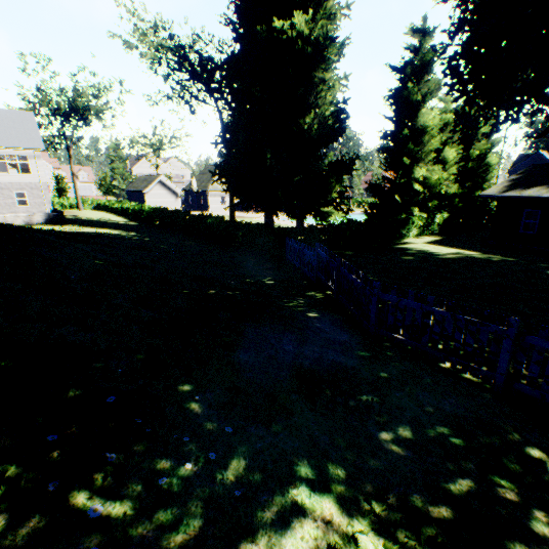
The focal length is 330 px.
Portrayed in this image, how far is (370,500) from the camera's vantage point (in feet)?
9.31

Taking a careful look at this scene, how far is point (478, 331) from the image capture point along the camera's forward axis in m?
8.13

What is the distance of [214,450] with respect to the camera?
10.8 feet

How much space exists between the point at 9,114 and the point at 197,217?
28.2m

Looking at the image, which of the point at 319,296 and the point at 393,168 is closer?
the point at 319,296

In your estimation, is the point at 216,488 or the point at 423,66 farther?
the point at 423,66

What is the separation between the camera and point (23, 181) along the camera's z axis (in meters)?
37.6

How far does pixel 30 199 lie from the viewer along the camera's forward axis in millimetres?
38202

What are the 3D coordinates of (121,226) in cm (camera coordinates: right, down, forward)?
(-1569, -476, 3504)

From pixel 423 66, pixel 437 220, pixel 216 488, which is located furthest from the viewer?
pixel 437 220

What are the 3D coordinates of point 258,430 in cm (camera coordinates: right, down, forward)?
(-17, 176, 357)

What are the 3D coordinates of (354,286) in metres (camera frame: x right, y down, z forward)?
(1.98, 0.31, 7.90)

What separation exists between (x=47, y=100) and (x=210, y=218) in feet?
142

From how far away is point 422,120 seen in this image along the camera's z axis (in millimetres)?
27125

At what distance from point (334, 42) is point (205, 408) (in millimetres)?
28619

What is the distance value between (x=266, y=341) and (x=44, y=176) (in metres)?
43.1

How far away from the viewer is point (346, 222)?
76.0 ft

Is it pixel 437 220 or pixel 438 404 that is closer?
pixel 438 404

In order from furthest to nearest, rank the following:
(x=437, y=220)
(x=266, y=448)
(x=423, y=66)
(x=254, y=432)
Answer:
(x=437, y=220) > (x=423, y=66) > (x=254, y=432) > (x=266, y=448)

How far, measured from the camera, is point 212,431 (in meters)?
3.56

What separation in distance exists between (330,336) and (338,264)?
2.97 meters

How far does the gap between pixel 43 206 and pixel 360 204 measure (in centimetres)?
5134

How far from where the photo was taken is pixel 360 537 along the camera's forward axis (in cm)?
255
